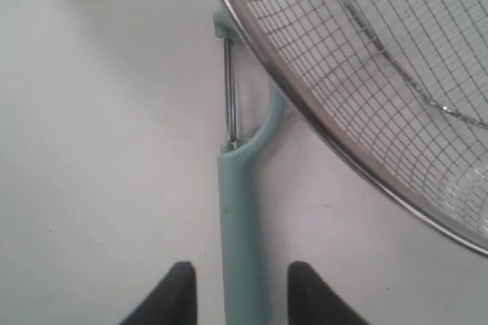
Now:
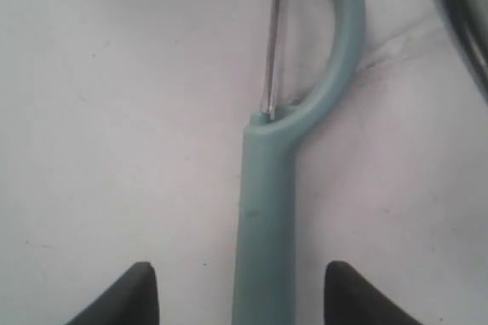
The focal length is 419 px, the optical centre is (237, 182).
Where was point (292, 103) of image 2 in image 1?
[249, 136]
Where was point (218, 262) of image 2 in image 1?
[212, 248]
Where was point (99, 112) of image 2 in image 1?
[128, 151]
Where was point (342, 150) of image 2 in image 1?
[288, 164]
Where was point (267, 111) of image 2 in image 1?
[230, 142]
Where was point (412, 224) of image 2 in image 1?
[347, 215]
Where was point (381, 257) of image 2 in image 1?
[328, 240]
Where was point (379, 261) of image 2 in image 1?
[327, 244]
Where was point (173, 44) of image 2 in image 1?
[170, 105]
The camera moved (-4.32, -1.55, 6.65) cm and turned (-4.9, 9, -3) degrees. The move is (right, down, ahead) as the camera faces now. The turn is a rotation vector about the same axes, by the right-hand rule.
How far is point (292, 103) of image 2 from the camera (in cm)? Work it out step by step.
Match in image 1: (249, 136)
Lens distortion: small
Corrected for the turn = (249, 136) rotated by (4.9, -9, 3) degrees = (186, 98)
Disparity in x = 186 - 292 = -106 px
Pixels from centre = 186 - 237 = -51 px
Depth = (focal length * move right - pixels from centre * move ahead) / disparity = (419 * (-4.32) - (-51) * 6.65) / (-106) = (-1810.08 - (-339.15)) / (-106) = -1470.93 / (-106) = 13.9 cm
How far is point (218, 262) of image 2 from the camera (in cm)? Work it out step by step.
Match in image 1: (212, 248)
Lens distortion: small
Corrected for the turn = (212, 248) rotated by (4.9, -9, 3) degrees = (143, 210)
Disparity in x = 143 - 218 = -75 px
Pixels from centre = 143 - 237 = -94 px
Depth = (focal length * move right - pixels from centre * move ahead) / disparity = (419 * (-4.32) - (-94) * 6.65) / (-75) = (-1810.08 - (-625.1)) / (-75) = -1184.98 / (-75) = 15.8 cm
